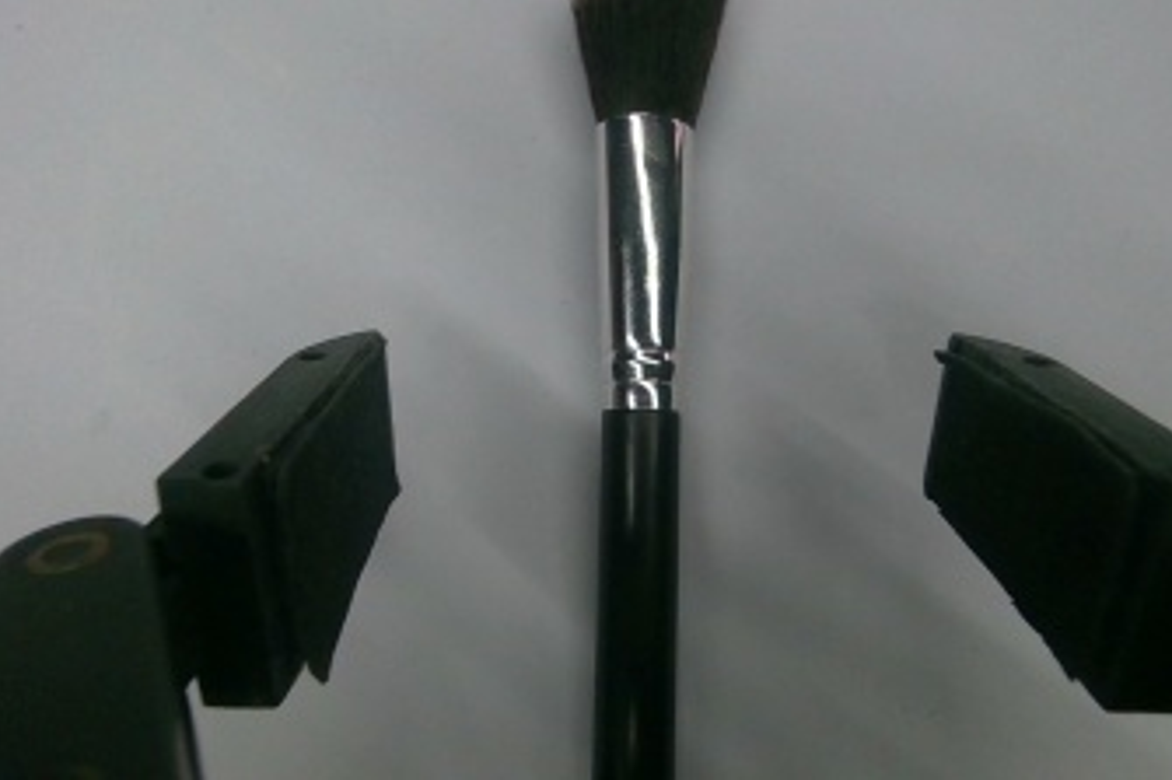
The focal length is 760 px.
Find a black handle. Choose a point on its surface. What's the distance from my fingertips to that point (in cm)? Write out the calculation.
Where the fingertips would meet: pixel (660, 404), depth ~ 11.2 cm
Black handle: pixel (631, 739), depth ~ 10.5 cm
Ahead = object depth - fingertip depth = 10.5 - 11.2 = -0.7 cm
Right of the fingertips ~ -0.4 cm
Down from the fingertips ~ 4.6 cm
Distance = sqrt(ahead**2 + right**2 + down**2) = sqrt((-0.7)**2 + (-0.4)**2 + 4.6**2) = 4.7 cm
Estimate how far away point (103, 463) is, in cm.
12.3
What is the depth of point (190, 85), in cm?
13.4
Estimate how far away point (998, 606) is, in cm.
11.9
